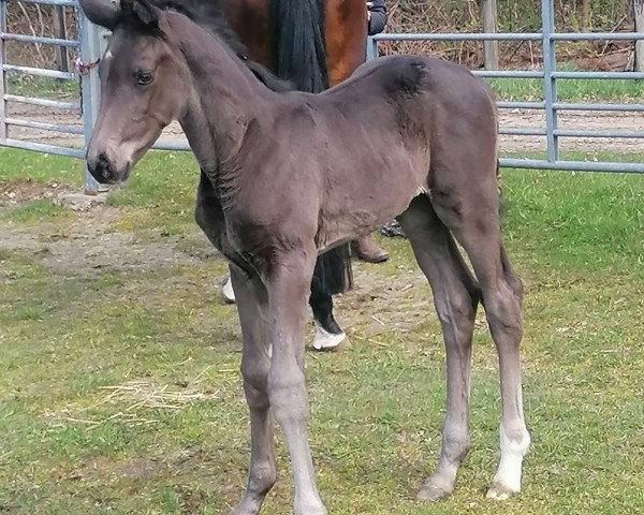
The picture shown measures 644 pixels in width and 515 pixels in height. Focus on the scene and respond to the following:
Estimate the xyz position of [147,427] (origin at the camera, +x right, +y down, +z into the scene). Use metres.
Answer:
(-0.74, 0.72, 4.63)

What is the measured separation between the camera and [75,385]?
516cm

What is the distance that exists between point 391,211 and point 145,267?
12.4 ft

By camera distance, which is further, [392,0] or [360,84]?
[392,0]

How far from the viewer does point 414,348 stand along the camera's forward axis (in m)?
5.54

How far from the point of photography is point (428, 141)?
3.73 meters

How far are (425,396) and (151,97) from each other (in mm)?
2213

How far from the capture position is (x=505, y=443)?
386cm

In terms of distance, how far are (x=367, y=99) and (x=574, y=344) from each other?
2.26 meters

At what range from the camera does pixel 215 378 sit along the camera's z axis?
205 inches

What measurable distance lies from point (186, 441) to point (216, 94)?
67.7 inches

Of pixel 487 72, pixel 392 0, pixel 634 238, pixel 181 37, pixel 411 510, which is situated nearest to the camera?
pixel 181 37

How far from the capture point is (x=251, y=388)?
3.66m

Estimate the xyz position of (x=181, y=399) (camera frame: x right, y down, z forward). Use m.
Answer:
(-0.64, 0.65, 4.95)

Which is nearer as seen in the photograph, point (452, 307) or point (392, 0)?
point (452, 307)

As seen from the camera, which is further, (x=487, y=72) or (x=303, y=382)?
(x=487, y=72)

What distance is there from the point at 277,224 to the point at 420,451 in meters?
1.38

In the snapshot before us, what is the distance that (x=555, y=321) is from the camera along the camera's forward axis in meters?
5.79

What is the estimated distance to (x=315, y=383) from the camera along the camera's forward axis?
16.6ft

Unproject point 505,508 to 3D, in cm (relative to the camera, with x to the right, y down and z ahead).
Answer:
(63, 86, 376)

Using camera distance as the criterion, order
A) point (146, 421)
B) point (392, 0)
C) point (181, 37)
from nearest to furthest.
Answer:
1. point (181, 37)
2. point (146, 421)
3. point (392, 0)

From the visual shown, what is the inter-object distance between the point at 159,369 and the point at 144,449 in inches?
40.3

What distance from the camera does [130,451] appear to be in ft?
14.4
